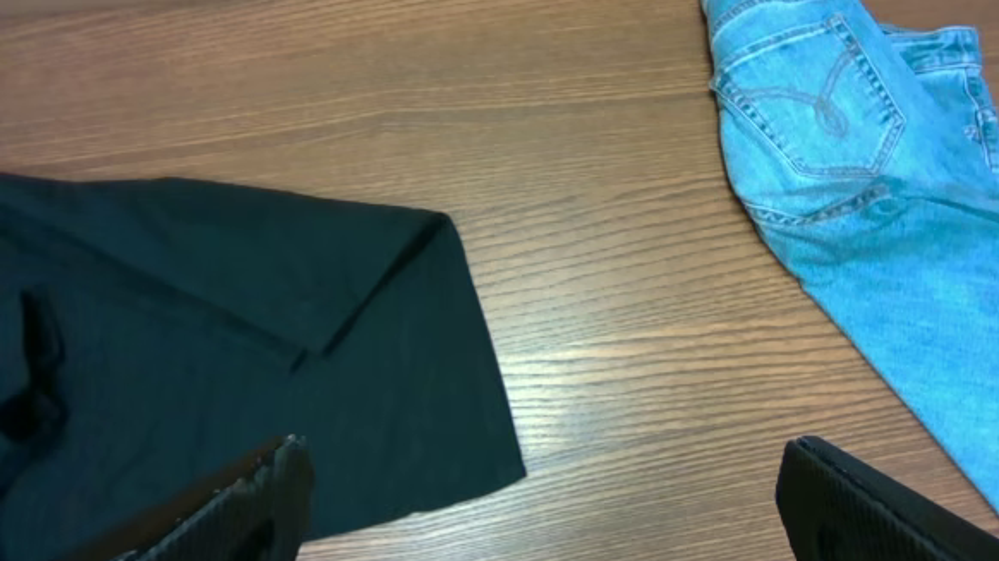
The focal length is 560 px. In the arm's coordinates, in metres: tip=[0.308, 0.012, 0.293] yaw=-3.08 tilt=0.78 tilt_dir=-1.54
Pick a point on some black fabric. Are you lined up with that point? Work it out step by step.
Black fabric: at (265, 309)
Where the gripper would land if lowered vertically: (532, 465)
Error right in the image: about -0.200 m
Error up in the image: about 0.107 m
Image right, in the arm's axes = (cos(yaw), sin(yaw)) = (cos(-3.08), sin(-3.08)) = (-0.998, -0.062)
Image up, in the arm's axes = (-sin(yaw), cos(yaw)) = (0.062, -0.998)
Move = error right * image right + error up * image up = -0.200 * (-0.998, -0.062) + 0.107 * (0.062, -0.998) = (0.206, -0.094) m
Goal = tip + move = (0.308, 0.012) + (0.206, -0.094) = (0.514, -0.082) m
Length of the move = sqrt(0.206^2 + (-0.094)^2) = 0.226 m
Lined up (within 0.02 m)? 0.226 >= 0.02, so no
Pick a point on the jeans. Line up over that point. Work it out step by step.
Jeans: at (948, 271)
Where the gripper would land if lowered vertically: (532, 465)
Error right in the image: about 0.301 m
Error up in the image: about 0.136 m
Image right, in the arm's axes = (cos(yaw), sin(yaw)) = (cos(-3.08), sin(-3.08)) = (-0.998, -0.062)
Image up, in the arm's axes = (-sin(yaw), cos(yaw)) = (0.062, -0.998)
Move = error right * image right + error up * image up = 0.301 * (-0.998, -0.062) + 0.136 * (0.062, -0.998) = (-0.292, -0.154) m
Goal = tip + move = (0.308, 0.012) + (-0.292, -0.154) = (0.016, -0.142) m
Length of the move = sqrt((-0.292)^2 + (-0.154)^2) = 0.330 m
Already lined up (within 0.02 m)? 0.330 >= 0.02, so no
